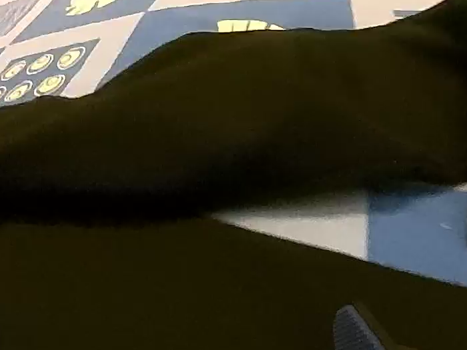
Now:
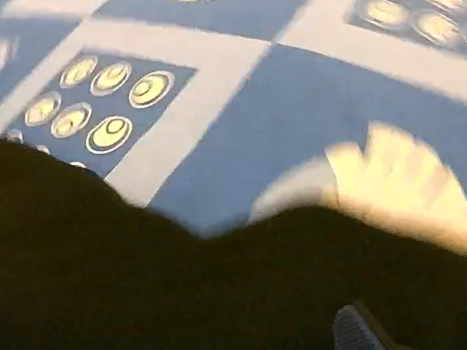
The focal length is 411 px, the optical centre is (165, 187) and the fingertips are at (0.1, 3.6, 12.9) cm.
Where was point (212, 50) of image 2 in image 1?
[106, 28]
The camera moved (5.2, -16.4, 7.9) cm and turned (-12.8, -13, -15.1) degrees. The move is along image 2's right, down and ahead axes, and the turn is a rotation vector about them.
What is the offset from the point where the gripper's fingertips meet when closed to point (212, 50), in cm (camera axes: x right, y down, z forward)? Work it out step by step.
Same point in image 1: (106, 28)
Lens distortion: too large to triangulate
Depth ≈ 30.2 cm
Right of the camera ≈ 3.6 cm
Down from the camera ≈ -10.6 cm
Offset = (right, down, depth) − fingertips = (3.6, -10.6, 30.2) − (0.1, 3.6, 12.9) = (3.5, -14.2, 17.3) cm
Between the fingers? no
